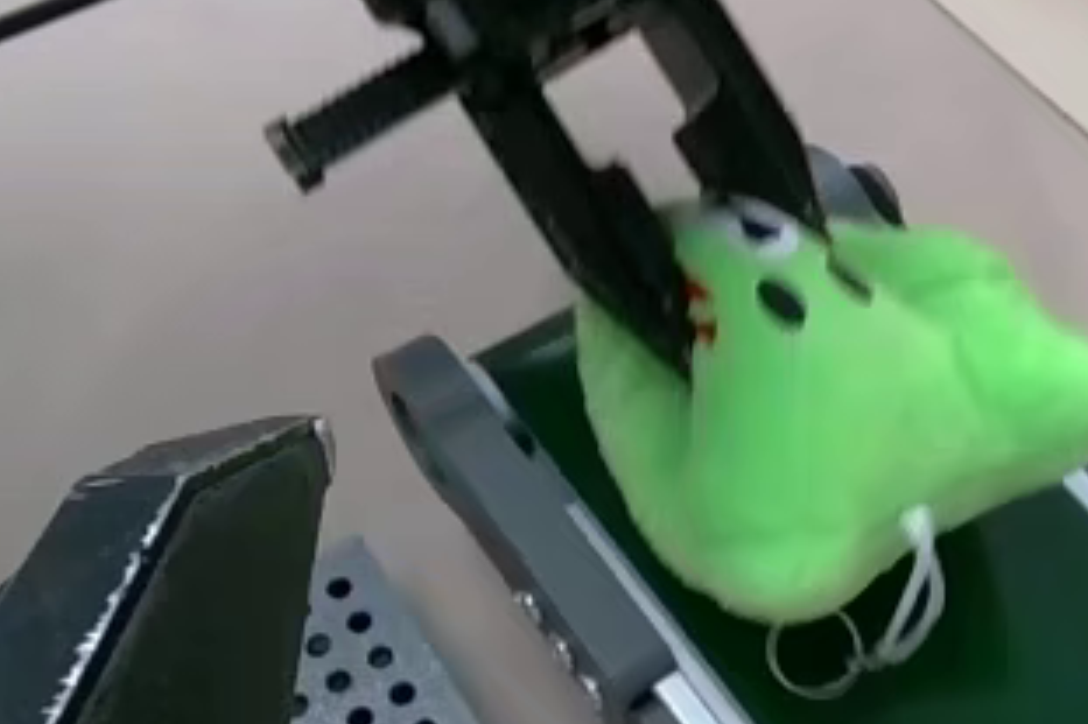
In the real world, how wide is the green plush toy at 886,389?
(a) 142mm
(b) 74mm
(c) 20mm
(d) 39mm
(b)
Find the depth of the green plush toy at 886,389.
(a) 214mm
(b) 309mm
(a)
